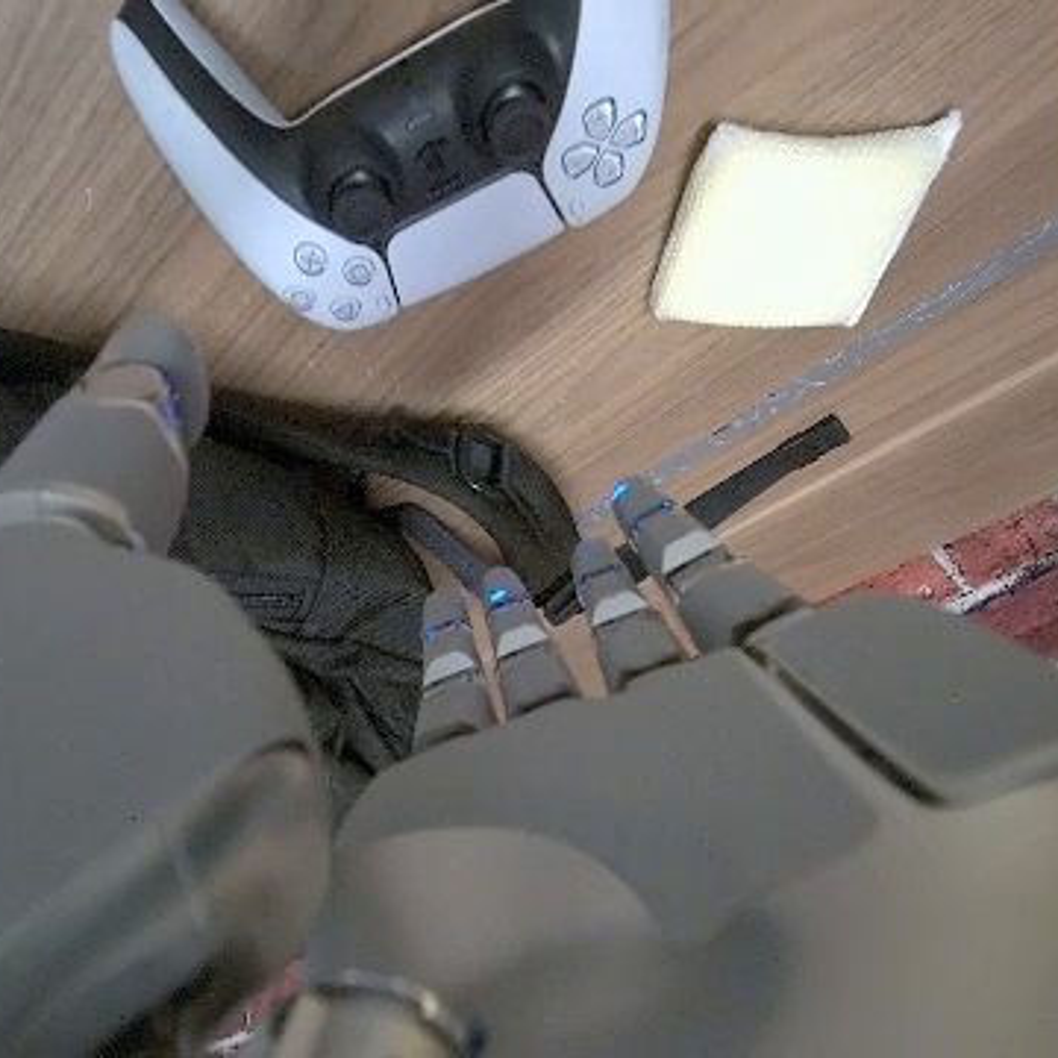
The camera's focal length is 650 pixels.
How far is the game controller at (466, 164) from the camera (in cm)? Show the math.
Actual span ≈ 14.8 cm
Endpoints: (171, 164), (645, 164)
Span in pixels = 645 − 171 = 474 px
Depth = focal length × actual span / span in pixels = 650 × 14.8 / 474 = 20.3 cm
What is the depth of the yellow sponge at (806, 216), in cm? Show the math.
Actual span ≈ 7.6 cm
Endpoints: (806, 136), (806, 324)
Span in pixels = 324 − 136 = 188 px
Depth = focal length × actual span / span in pixels = 650 × 7.6 / 188 = 26.3 cm
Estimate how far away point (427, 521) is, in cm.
39.3
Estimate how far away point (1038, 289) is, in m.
0.340
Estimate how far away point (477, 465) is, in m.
0.333
